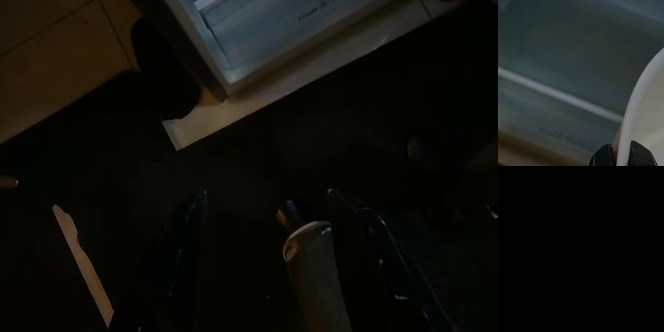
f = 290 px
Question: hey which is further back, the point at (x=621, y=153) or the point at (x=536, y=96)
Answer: The point at (x=536, y=96) is farther.

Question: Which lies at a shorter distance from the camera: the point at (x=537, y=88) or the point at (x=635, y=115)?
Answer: The point at (x=635, y=115) is closer to the camera.

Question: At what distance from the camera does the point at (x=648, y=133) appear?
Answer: Roughly 13.7 centimeters.

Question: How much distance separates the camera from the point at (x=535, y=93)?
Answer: 48.9 centimeters, roughly.

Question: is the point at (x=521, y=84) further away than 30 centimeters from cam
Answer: Yes

